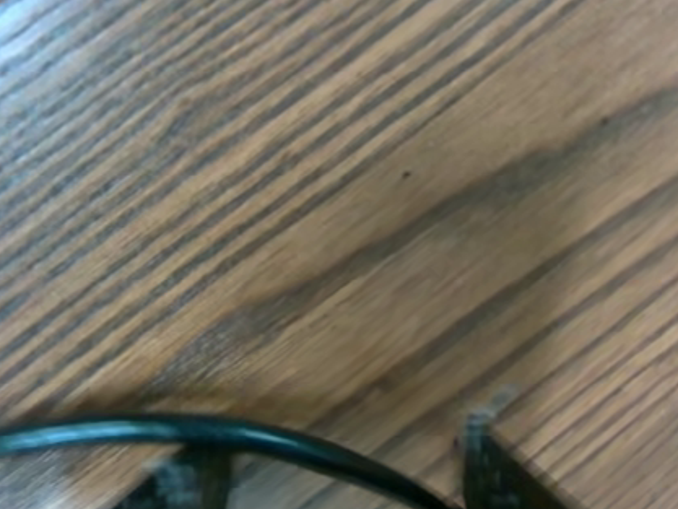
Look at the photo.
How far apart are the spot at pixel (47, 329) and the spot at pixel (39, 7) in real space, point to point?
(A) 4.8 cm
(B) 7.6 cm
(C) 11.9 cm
A
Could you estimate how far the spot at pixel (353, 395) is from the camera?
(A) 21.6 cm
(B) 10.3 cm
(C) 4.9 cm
B
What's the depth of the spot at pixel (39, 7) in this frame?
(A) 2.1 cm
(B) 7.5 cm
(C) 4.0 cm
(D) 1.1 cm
B
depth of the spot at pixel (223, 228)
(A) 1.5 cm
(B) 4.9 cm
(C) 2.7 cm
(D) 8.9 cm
D
